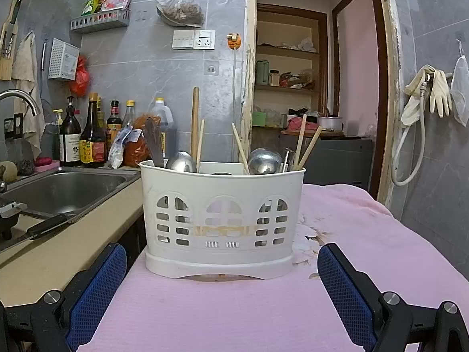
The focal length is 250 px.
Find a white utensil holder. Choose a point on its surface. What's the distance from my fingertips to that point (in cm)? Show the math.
Where the fingertips would meet: at (219, 241), depth ~ 13.1 cm
White utensil holder: at (223, 217), depth ~ 25.1 cm
Ahead = object depth - fingertip depth = 25.1 - 13.1 = 12.0 cm
Right of the fingertips ~ 0.4 cm
Down from the fingertips ~ 0.7 cm
Total distance = sqrt(ahead**2 + right**2 + down**2) = sqrt(12.0**2 + 0.4**2 + 0.7**2) = 12.0 cm
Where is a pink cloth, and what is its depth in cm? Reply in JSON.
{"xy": [218, 339], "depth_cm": 17.8}
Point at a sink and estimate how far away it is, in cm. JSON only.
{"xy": [66, 189], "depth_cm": 72.3}
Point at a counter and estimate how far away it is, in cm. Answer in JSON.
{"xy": [30, 267], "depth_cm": 22.2}
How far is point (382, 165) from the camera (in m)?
1.013
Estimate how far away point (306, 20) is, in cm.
194.2
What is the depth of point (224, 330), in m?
0.190
